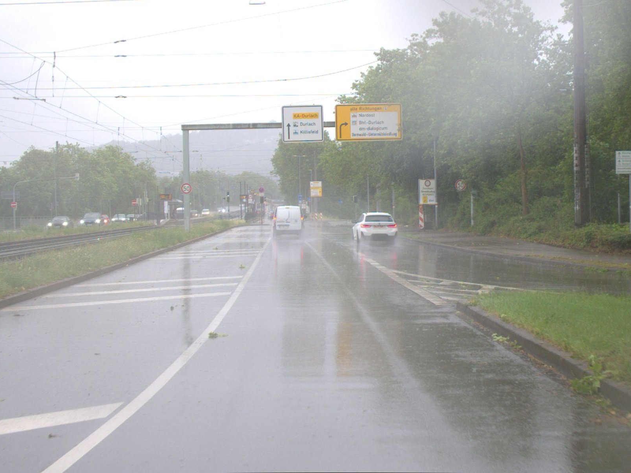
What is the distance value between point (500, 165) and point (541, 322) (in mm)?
56010

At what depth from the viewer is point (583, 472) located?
311 inches

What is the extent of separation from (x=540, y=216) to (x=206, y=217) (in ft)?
68.4

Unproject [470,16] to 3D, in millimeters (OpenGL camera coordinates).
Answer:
(8274, 11685, -72066)

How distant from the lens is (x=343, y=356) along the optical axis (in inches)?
2918

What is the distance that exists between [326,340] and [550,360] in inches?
2384

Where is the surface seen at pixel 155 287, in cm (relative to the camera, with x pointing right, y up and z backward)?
(-308, -98, -2598)

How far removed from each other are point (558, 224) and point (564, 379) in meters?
43.1

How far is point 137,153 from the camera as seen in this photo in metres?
73.2

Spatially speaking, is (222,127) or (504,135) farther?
(222,127)

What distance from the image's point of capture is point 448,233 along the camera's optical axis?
243ft

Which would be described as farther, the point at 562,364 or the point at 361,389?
the point at 361,389

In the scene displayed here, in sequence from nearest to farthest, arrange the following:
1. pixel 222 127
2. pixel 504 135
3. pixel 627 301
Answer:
pixel 627 301
pixel 504 135
pixel 222 127

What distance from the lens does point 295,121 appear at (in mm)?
73884

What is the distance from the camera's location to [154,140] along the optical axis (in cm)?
7365

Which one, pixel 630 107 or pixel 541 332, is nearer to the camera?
pixel 541 332

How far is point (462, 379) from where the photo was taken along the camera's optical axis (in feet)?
242

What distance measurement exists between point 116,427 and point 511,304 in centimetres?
968

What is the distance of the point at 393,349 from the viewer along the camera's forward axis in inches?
2919

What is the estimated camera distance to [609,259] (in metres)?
38.0

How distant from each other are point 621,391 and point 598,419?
85 cm

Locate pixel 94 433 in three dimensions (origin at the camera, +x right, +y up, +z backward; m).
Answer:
(-1.50, -1.33, -9.22)

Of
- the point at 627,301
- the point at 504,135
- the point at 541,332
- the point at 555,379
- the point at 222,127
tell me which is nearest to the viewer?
the point at 555,379
